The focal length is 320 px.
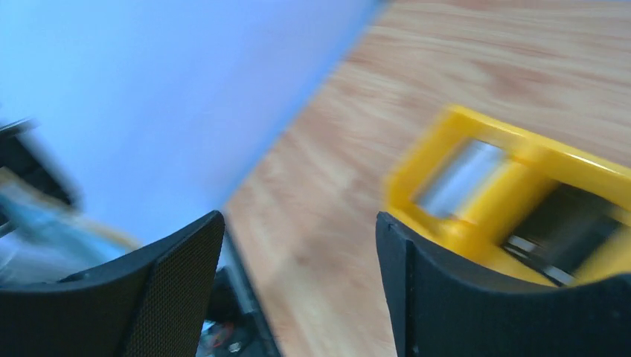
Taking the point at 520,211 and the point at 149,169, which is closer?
the point at 520,211

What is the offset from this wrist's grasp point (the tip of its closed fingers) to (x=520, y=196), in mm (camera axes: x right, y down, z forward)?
(237, 3, 204)

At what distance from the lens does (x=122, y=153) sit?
71.9 cm

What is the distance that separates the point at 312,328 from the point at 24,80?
68.4 centimetres

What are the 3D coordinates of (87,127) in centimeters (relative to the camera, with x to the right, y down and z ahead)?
(-47.3, -10.3, 66.7)

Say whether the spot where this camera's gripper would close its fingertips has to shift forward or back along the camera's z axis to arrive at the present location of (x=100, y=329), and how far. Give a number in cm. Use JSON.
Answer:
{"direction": "back", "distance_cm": 8.7}

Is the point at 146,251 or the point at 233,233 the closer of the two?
the point at 146,251

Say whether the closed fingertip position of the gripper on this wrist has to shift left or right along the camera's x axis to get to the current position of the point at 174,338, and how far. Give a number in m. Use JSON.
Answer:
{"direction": "left", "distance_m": 0.036}

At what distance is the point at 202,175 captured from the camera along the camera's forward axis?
82.2 centimetres

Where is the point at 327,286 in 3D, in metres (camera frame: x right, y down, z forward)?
(0.025, 0.180, 0.522)

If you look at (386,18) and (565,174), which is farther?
(386,18)

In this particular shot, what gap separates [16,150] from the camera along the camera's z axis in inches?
10.85

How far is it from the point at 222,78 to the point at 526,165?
2.057 ft

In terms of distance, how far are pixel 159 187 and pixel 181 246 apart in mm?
772

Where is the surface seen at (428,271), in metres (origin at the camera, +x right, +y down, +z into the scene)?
(0.030, 0.024, 0.082)

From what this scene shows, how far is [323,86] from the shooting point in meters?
0.823

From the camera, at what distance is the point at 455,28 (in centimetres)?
61.3

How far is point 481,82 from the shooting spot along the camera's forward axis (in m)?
0.517

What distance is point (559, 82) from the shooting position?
1.426 ft

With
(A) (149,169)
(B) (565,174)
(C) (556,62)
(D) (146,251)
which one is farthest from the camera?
(A) (149,169)

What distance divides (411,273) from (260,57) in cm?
73.6

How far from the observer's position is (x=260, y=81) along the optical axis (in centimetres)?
77.2

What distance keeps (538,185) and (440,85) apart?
0.906 ft

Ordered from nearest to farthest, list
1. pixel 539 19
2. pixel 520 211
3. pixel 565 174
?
pixel 565 174, pixel 520 211, pixel 539 19

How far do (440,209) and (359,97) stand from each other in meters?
0.353

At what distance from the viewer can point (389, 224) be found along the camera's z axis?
0.123 m

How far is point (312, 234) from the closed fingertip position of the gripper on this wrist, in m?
0.461
